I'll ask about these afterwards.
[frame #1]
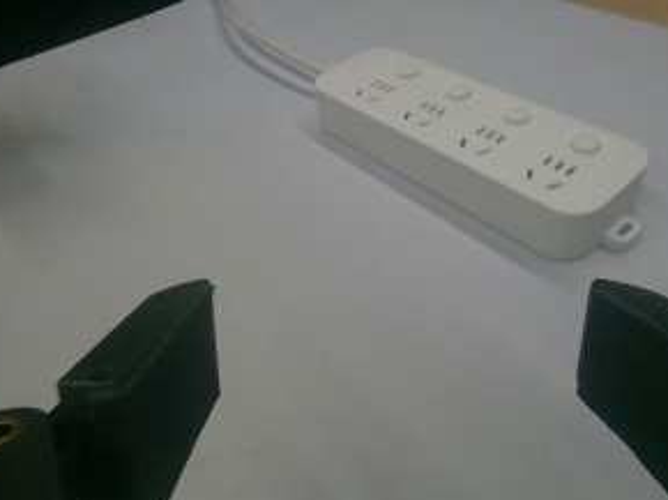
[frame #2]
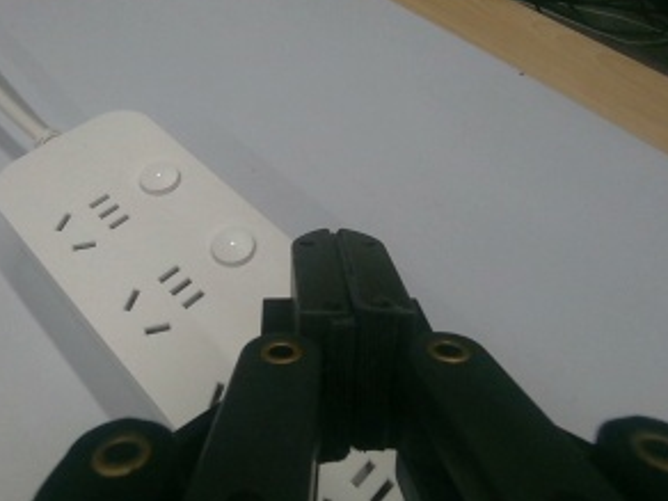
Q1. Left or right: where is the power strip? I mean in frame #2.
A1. Left.

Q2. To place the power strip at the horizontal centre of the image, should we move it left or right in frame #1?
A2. Left.

